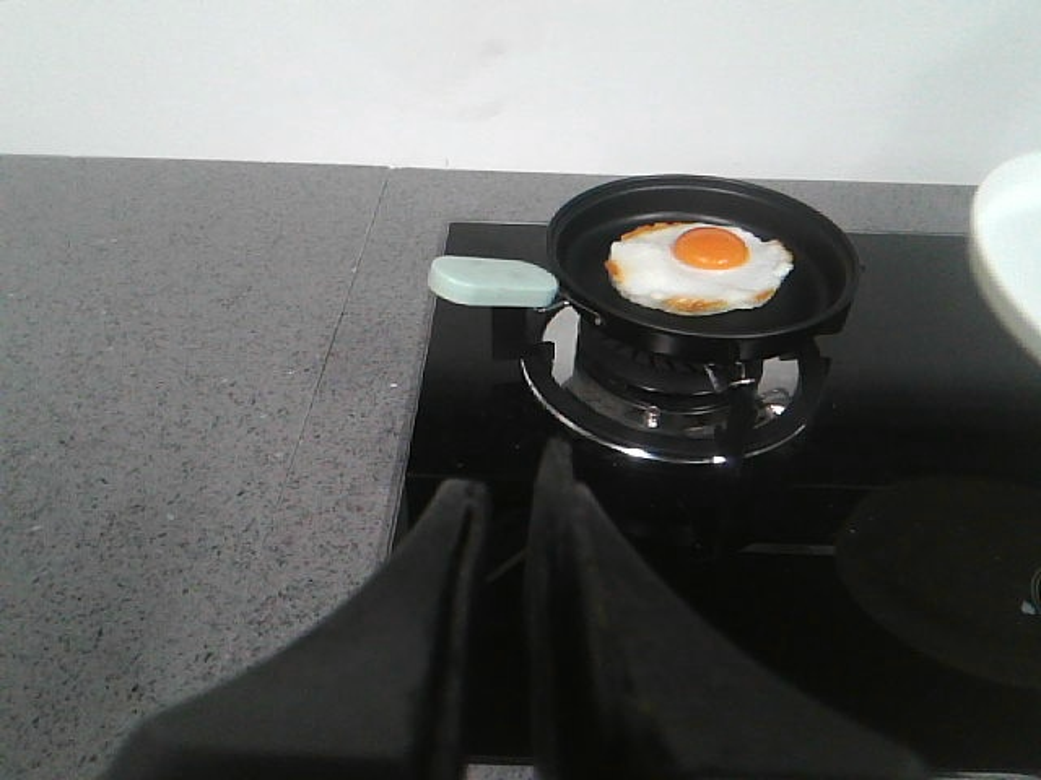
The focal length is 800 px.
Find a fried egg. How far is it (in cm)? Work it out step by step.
Pixel: (692, 268)
Opposite edges: (607, 268), (791, 268)
Size in the image = 791 − 607 = 184 px
Physical size ≈ 10.1 cm
Depth = focal length × physical size / size in the image = 800 × 10.1 / 184 = 43.9 cm
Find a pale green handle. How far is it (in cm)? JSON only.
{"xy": [461, 280], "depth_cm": 34.3}
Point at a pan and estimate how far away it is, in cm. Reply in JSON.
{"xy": [810, 301], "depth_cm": 41.9}
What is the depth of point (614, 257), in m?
0.44
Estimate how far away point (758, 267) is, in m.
0.44
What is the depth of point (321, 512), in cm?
39.2
